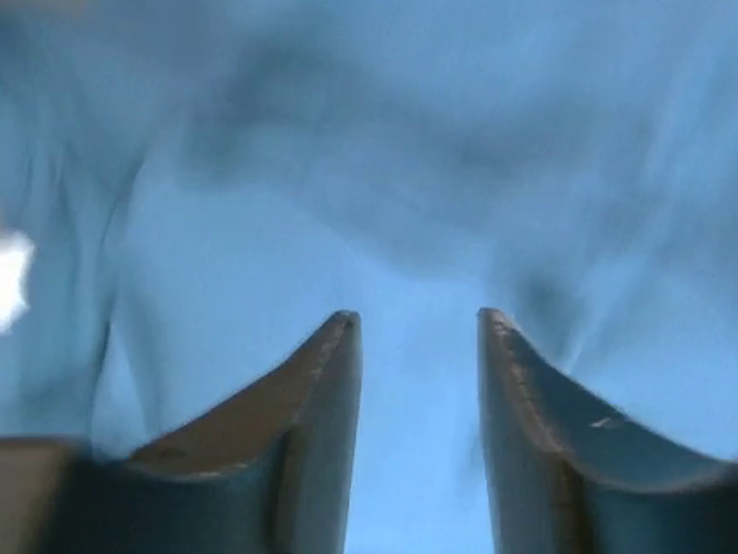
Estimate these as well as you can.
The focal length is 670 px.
Q: Estimate the depth separation of the spot at pixel (x=209, y=35) relative to the spot at pixel (x=246, y=501). (Unit: centimetres) No need to be exact.
A: Approx. 16 cm
Q: Would you say the spot at pixel (x=525, y=344) or the spot at pixel (x=640, y=11) is farther from the camera?
A: The spot at pixel (x=640, y=11)
Q: If I'm looking through this camera, how far away is the spot at pixel (x=403, y=141) (centimetres)? No need to be exact.
A: Approx. 23 cm
Q: Please verify whether the lens is less than 50 cm from the spot at pixel (x=623, y=252). (yes/no)
A: Yes
Q: Distance between the spot at pixel (x=403, y=141) and the spot at pixel (x=209, y=35) please
(Unit: centimetres) No need to be exact.
A: Approx. 7 cm
Q: Give me the range from the camera to the spot at pixel (x=412, y=315). (Unit: centimetres) No need to be exact.
A: Approx. 25 cm
